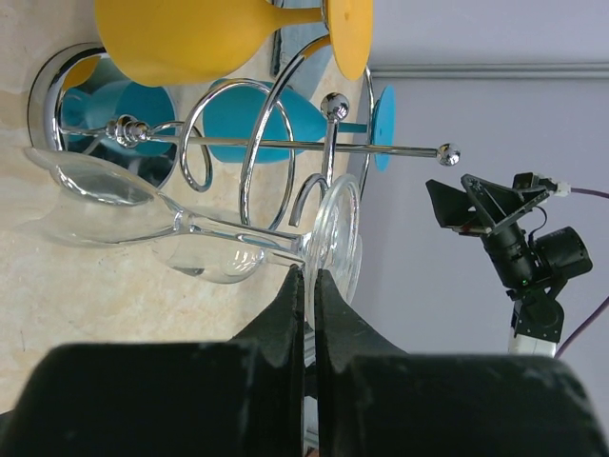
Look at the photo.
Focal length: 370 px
Distance of the point at x=316, y=131 from the lens? I need it in centimetres. Return JSON.
Answer: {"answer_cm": 34.7}
Based on this photo, what's the distance between the point at x=472, y=235 and the point at x=147, y=229? I need it in centimetres. Return JSON.
Answer: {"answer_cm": 50.0}
what's the real distance the point at x=434, y=145 to the point at x=561, y=137
I need it in centimetres. Return JSON.
Answer: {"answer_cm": 28.7}
If I'm looking through this camera, how far away is the point at x=434, y=145? I need it in centimetres. Return JSON.
Answer: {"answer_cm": 97.5}
how far apart the point at x=343, y=348 and the point at x=436, y=136
I need it in centimetres. Return JSON.
Answer: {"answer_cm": 99.7}
How far is the point at x=436, y=136 from me, looking through this camera? I need it in centimetres. Return JSON.
Answer: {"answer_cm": 97.5}
Which one's nearer, the point at x=147, y=229 or the point at x=561, y=137? Return JSON.
Answer: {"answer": "point at x=147, y=229"}
whether the point at x=472, y=235 is farther from the viewer than the point at x=343, y=348
Return JSON.
Answer: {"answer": true}
